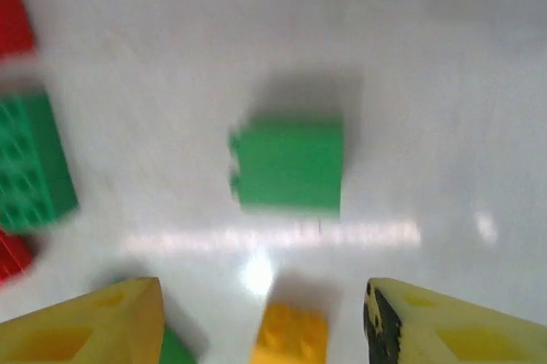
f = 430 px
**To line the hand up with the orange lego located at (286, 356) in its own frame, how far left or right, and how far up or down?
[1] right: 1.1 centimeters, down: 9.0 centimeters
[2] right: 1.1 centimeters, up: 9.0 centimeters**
[1] right: 1.1 centimeters, down: 9.0 centimeters

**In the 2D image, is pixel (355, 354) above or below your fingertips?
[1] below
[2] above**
[1] below

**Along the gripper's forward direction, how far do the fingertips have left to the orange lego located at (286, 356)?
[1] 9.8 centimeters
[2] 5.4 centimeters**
[2] 5.4 centimeters

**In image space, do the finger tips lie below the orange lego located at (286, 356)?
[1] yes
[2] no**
[2] no

